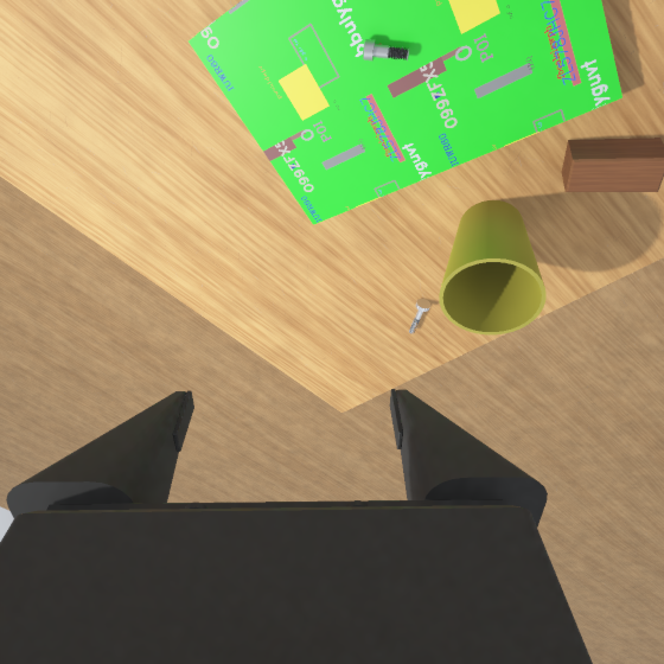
3D dist the cup near (492, 285) to the bolt near (383, 51): 7.9 inches
measured depth of the block near (613, 165): 13.8 inches
the cup near (492, 285) depth (from camera): 16.9 inches
proximity winner pixel (532, 217) vs the book near (397, 107): the book near (397, 107)
distance from the block near (613, 165) to the book near (397, 107): 6.1 inches
the bolt near (383, 51) depth: 13.1 inches
depth of pixel (95, 412): 96.3 inches
true distance pixel (270, 348) to pixel (532, 217): 13.0 inches
